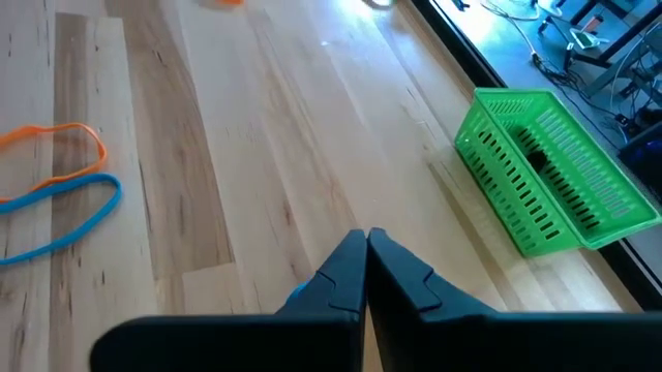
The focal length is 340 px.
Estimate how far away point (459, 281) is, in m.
0.244
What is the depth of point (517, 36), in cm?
277.0
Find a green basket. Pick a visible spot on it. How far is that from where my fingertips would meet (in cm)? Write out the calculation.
Where the fingertips would meet: pixel (370, 242), depth ~ 10.9 cm
Green basket: pixel (582, 215), depth ~ 31.3 cm
Ahead = object depth - fingertip depth = 31.3 - 10.9 = 20.4 cm
Right of the fingertips ~ 22.0 cm
Down from the fingertips ~ 1.0 cm
Straight-line distance = sqrt(ahead**2 + right**2 + down**2) = sqrt(20.4**2 + 22.0**2 + 1.0**2) = 30.0 cm
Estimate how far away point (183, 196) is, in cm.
21.0
